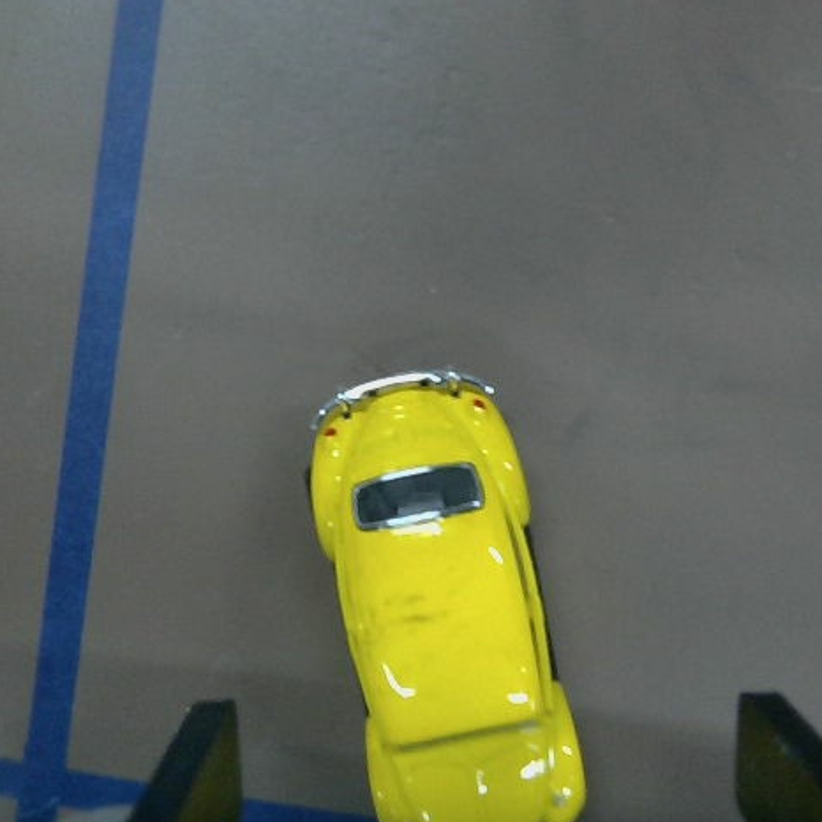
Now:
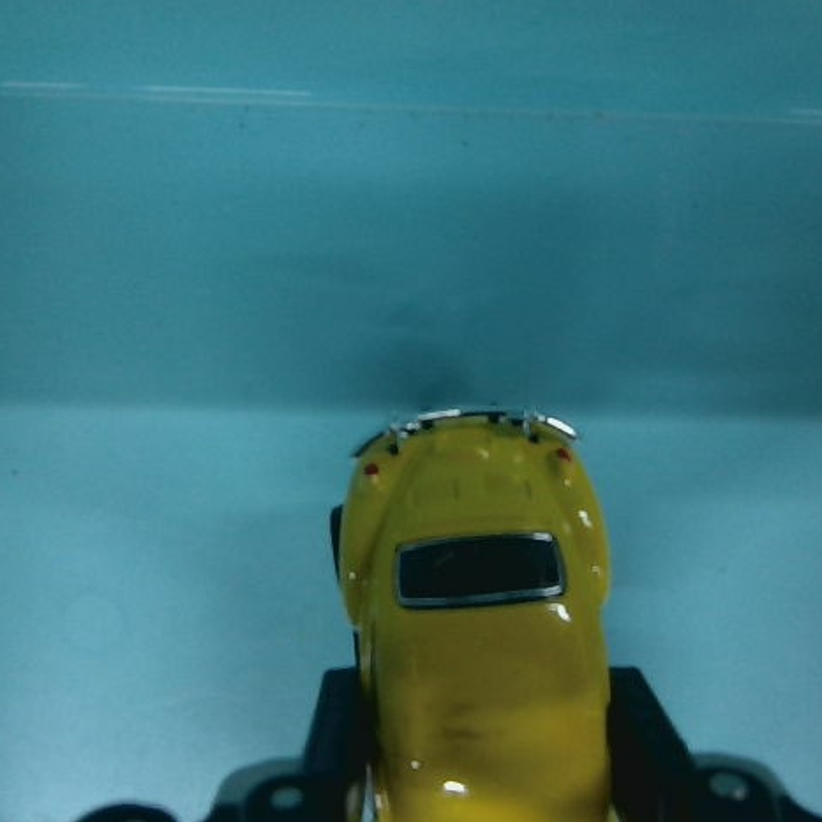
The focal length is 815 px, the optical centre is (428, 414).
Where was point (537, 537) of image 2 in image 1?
moved
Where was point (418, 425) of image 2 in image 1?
moved
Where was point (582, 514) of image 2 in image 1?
moved
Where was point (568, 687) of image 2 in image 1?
moved
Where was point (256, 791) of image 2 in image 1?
on the gripper
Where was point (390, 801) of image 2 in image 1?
moved
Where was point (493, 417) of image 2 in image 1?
moved
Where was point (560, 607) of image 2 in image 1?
moved
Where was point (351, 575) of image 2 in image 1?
moved
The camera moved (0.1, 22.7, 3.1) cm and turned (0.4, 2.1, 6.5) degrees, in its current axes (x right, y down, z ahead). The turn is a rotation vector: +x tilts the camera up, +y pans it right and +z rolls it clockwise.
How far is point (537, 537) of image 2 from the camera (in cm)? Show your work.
Match in image 1: it moved, so can't triangulate
Depth ≈ 13.9 cm
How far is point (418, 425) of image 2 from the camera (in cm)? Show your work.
Match in image 1: it moved, so can't triangulate
Depth ≈ 15.3 cm
